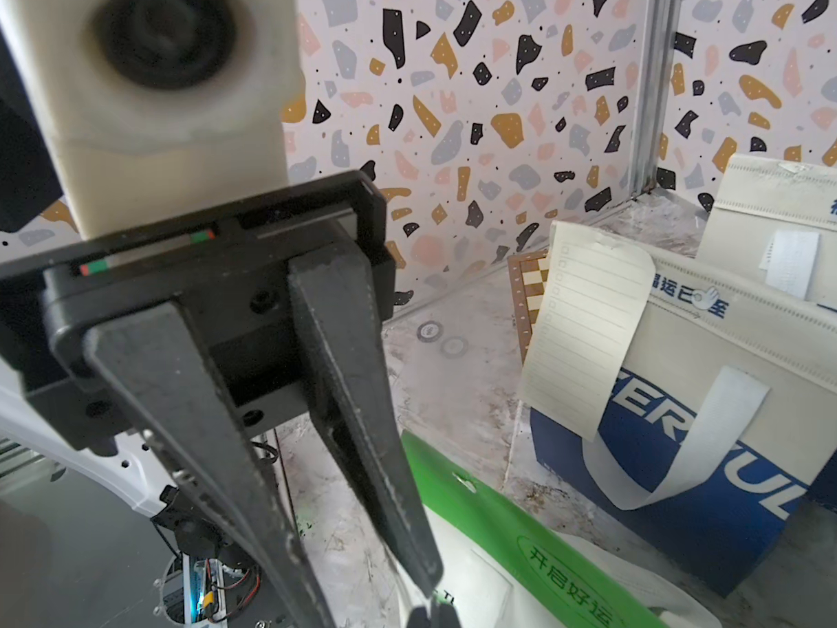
Q: Looking at the cream ruled receipt near (601, 270), how wide is it, in centimeters? Leave out the unit.
A: 6.7
Q: What is the maximum extent of the cream ruled receipt near (601, 270), in centimeters? Leave out the unit.
A: 13.5
Q: Let me know the depth of the cream ruled receipt near (601, 270). Answer in centimeters. Leave out the unit.
A: 31.0
